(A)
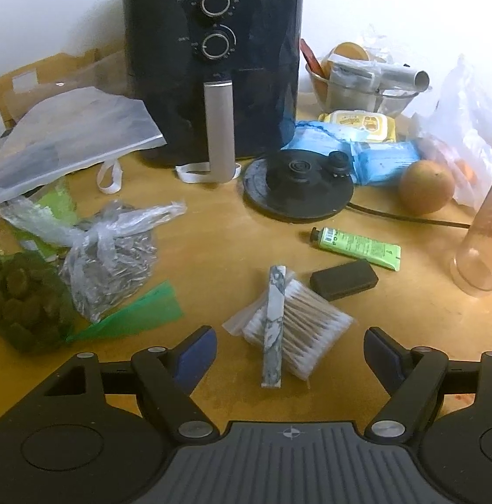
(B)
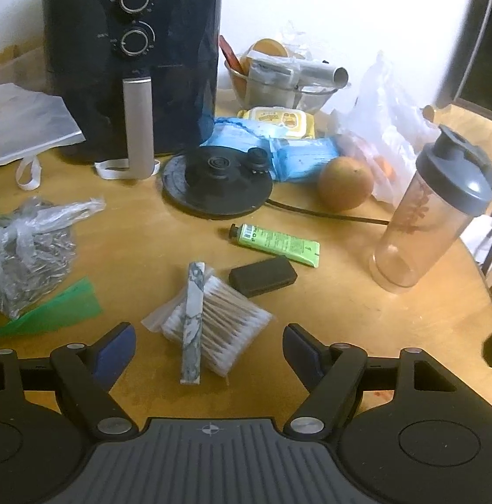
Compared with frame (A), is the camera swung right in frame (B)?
yes
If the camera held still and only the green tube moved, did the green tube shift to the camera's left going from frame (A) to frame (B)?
yes
